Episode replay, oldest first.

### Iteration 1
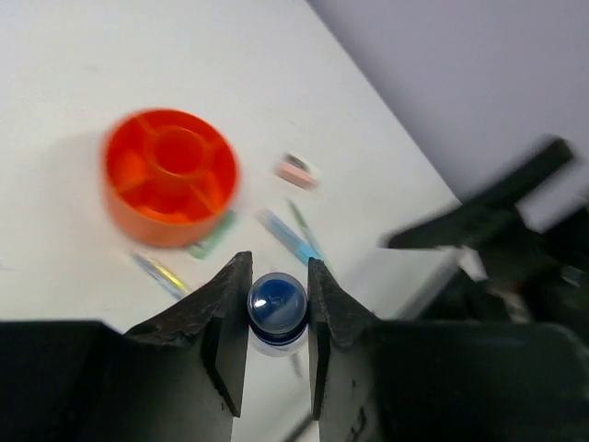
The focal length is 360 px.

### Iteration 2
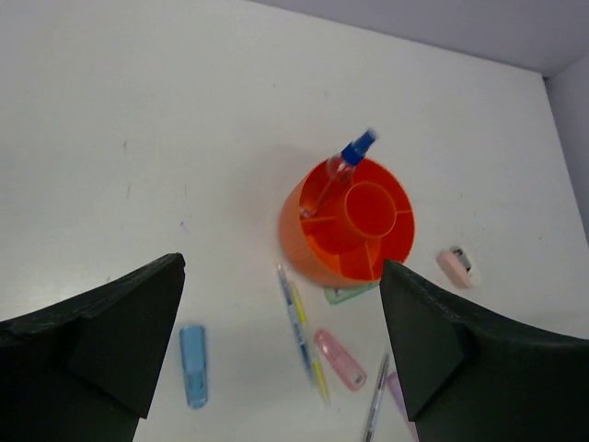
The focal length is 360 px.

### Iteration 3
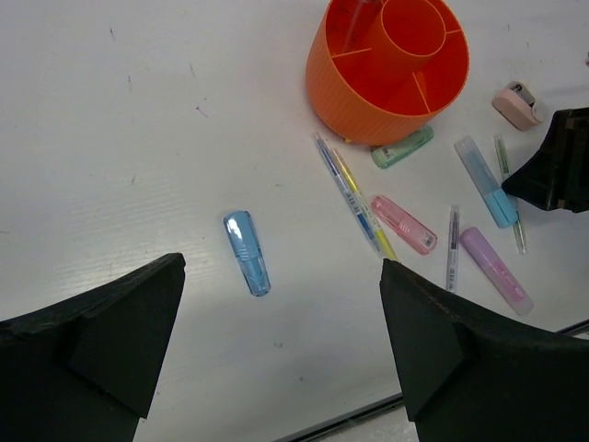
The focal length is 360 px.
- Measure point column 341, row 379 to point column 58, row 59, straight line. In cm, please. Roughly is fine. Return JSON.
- {"result_cm": 42}
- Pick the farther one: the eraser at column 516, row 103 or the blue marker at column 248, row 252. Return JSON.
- {"result": "eraser"}
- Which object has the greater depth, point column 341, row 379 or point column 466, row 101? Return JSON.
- {"result": "point column 466, row 101"}
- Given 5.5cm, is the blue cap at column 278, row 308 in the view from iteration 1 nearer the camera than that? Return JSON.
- {"result": false}
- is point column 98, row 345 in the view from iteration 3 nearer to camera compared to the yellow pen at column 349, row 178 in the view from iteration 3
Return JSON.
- {"result": true}
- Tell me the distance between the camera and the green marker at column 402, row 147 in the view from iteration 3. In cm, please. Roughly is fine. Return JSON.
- {"result_cm": 41}
